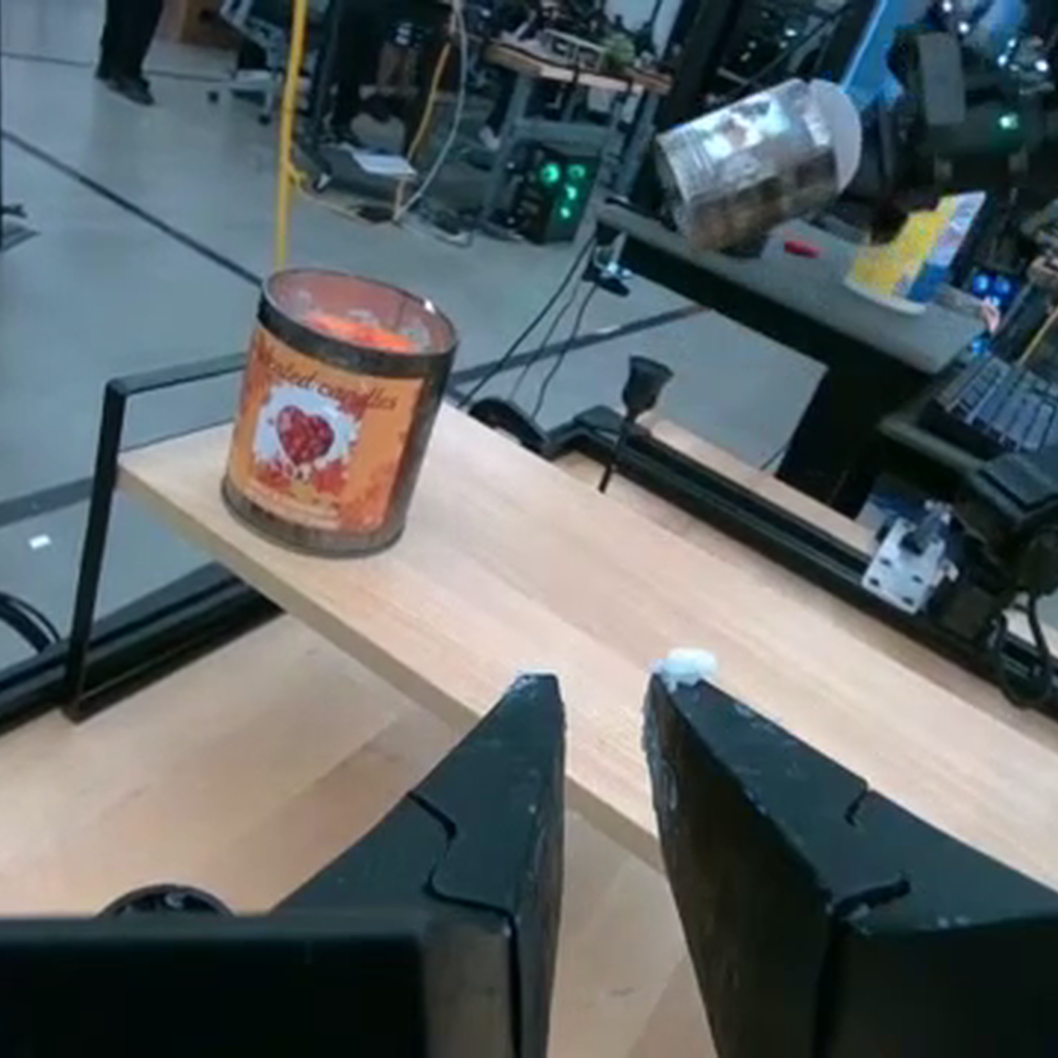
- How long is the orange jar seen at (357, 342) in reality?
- 10.7 cm
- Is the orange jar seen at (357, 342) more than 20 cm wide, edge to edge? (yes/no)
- No
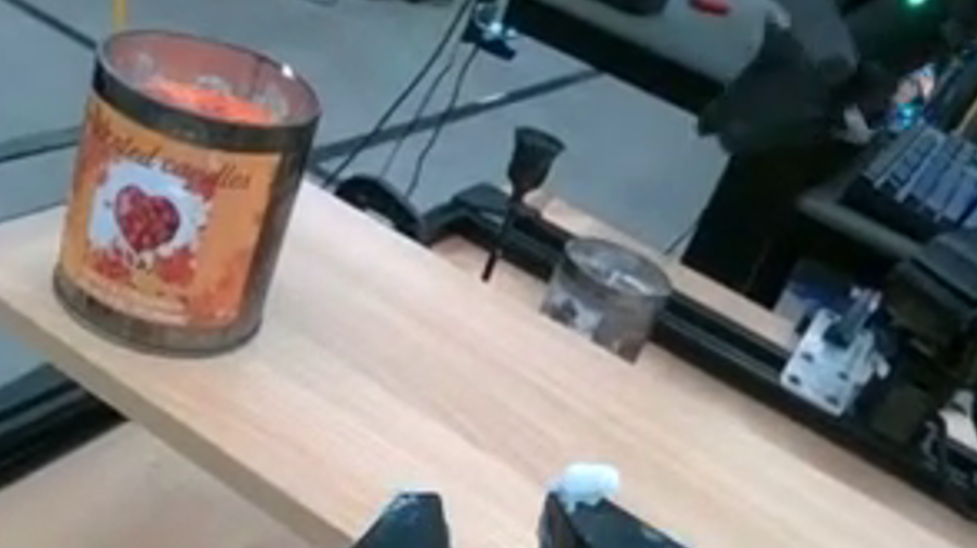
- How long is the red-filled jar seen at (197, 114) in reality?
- 10.9 cm
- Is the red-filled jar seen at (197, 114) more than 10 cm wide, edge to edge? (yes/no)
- No
